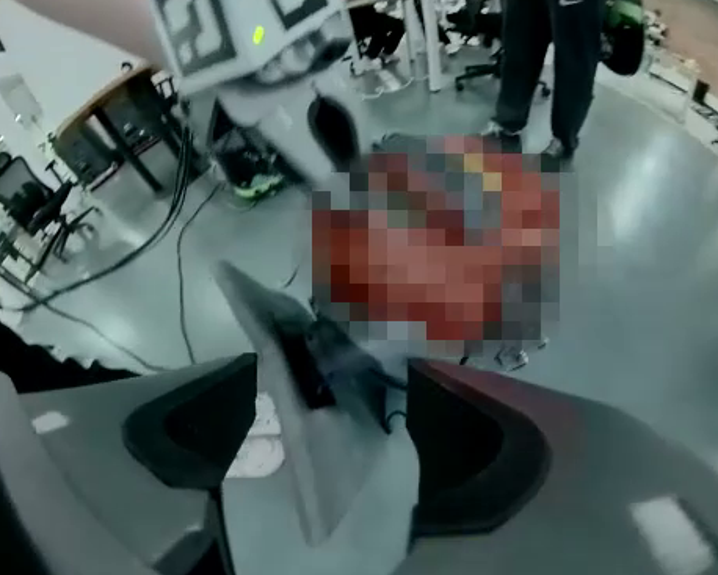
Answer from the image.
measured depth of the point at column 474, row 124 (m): 0.980
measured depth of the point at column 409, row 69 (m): 1.597
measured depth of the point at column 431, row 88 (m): 1.197
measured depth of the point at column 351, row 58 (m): 1.904
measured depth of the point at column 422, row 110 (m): 1.112
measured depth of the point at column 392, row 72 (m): 1.621
